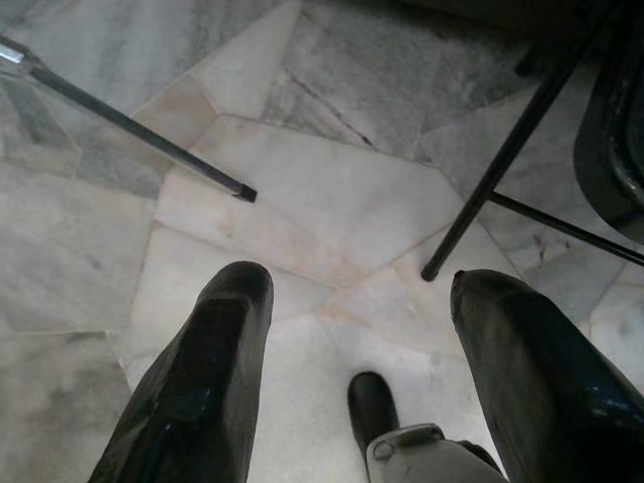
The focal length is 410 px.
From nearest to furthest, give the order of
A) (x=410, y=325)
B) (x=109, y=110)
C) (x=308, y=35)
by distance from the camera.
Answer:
(x=109, y=110)
(x=410, y=325)
(x=308, y=35)

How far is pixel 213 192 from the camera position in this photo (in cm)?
73.5

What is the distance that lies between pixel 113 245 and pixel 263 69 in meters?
0.43

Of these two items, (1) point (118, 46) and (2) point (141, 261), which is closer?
(2) point (141, 261)

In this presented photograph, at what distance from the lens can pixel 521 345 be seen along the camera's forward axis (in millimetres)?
71

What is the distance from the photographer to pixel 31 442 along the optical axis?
656 millimetres

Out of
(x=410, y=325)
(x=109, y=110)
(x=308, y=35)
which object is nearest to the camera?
(x=109, y=110)

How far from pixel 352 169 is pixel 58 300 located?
56.4 centimetres

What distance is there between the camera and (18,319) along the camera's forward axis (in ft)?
2.31

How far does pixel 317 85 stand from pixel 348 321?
448 mm

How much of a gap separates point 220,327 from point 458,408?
65.6cm

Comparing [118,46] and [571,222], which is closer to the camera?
[571,222]

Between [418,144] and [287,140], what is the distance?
0.24 metres

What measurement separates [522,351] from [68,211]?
0.85 meters

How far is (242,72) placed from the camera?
0.79 metres

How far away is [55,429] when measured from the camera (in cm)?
65.8

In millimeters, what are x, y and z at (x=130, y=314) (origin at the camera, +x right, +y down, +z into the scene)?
(-332, 119, 693)

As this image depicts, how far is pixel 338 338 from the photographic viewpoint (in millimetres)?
666

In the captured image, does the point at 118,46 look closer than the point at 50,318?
No

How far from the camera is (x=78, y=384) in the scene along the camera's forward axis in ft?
2.20

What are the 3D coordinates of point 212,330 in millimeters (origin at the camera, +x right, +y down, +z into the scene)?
(-18, 14, 66)

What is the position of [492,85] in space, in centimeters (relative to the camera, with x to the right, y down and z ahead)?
(31.5, -30.0, 75.9)

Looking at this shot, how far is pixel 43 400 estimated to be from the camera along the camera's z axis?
26.36 inches
